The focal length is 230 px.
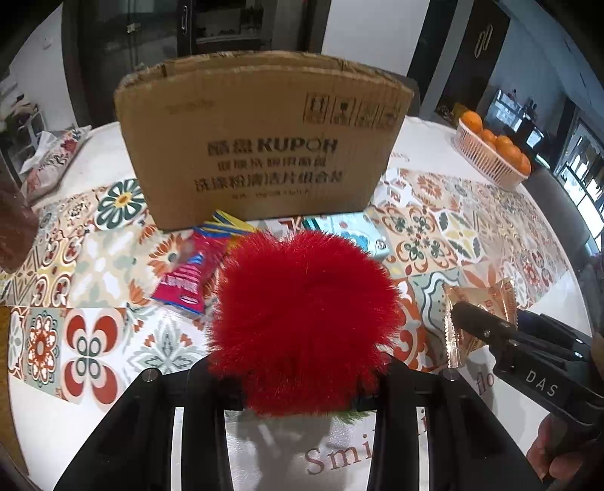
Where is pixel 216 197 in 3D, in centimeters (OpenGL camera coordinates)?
(-7.3, 5.3, -19.1)

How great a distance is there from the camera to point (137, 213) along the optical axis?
8.77 inches

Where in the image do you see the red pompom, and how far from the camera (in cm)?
(302, 321), 7.0 cm

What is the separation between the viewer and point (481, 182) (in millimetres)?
396

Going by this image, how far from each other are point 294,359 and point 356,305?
27 mm

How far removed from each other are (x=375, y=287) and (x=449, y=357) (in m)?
0.118

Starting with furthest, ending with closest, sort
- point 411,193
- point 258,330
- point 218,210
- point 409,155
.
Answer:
point 409,155 → point 411,193 → point 218,210 → point 258,330

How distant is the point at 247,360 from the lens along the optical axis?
2.66 inches

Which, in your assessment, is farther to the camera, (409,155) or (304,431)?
(409,155)

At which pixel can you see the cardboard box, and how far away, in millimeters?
[264,144], 159 millimeters

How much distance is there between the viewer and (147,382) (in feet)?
0.202

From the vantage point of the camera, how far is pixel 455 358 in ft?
0.419

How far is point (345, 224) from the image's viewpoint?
0.211m

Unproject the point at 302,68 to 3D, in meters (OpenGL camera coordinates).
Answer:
(0.002, 0.123, -0.115)

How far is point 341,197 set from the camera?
232 millimetres

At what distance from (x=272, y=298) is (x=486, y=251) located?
0.348m

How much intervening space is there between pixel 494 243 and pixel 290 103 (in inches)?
14.54

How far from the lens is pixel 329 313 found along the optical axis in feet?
0.236

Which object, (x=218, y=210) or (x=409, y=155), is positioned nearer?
(x=218, y=210)
